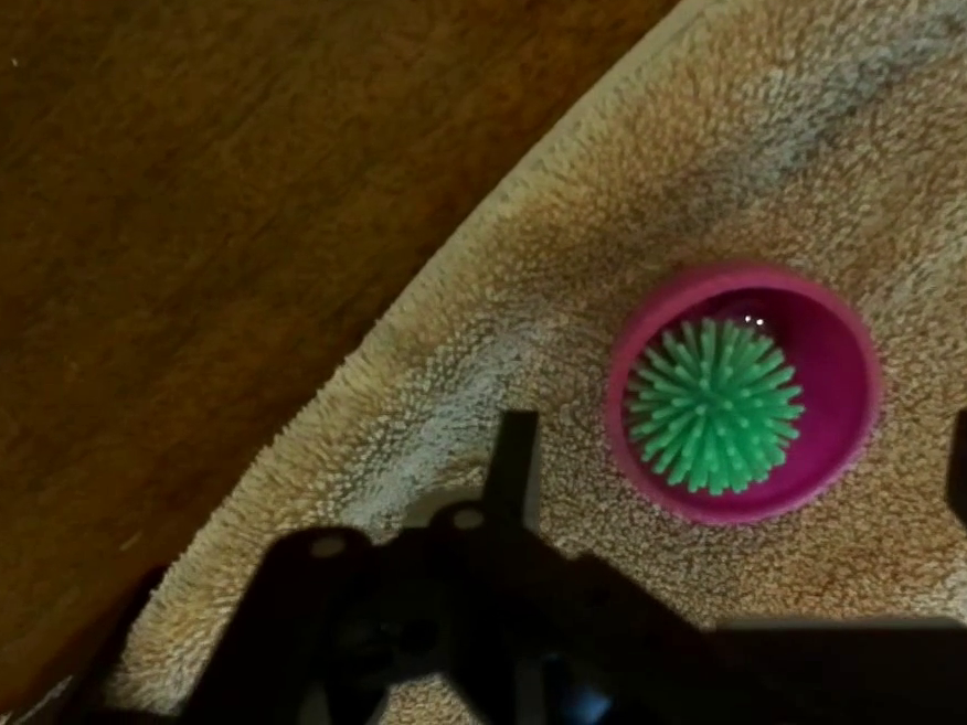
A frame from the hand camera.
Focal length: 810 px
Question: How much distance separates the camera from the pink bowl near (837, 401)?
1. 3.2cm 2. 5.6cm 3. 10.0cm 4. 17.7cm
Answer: 4.

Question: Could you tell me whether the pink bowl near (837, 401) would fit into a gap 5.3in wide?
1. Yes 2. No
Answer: 1.

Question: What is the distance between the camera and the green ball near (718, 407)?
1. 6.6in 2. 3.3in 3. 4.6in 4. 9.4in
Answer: 1.

